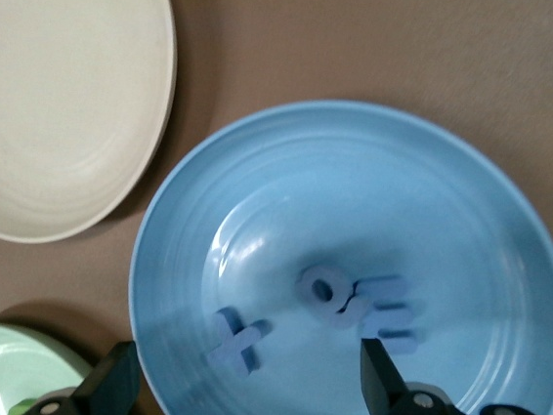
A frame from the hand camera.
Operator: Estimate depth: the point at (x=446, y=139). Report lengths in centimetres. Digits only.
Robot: 15.5
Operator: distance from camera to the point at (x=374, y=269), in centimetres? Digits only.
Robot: 19.0
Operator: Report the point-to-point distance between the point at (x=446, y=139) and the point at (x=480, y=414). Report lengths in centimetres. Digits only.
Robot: 10.2
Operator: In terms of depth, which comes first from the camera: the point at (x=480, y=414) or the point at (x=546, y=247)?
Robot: point at (x=480, y=414)
